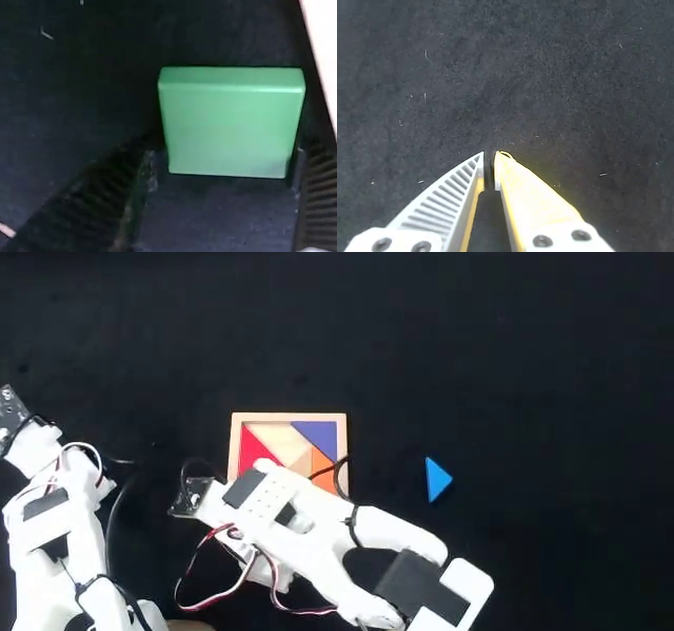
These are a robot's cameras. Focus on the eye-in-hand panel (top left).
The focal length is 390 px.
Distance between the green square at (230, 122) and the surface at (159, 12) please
3.5 cm
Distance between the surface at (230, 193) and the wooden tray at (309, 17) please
7.6 cm
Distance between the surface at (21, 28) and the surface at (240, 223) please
10.4 cm
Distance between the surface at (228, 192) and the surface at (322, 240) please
5.4 cm
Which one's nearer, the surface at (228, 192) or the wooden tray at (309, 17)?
the wooden tray at (309, 17)
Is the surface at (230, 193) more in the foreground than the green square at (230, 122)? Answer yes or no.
no
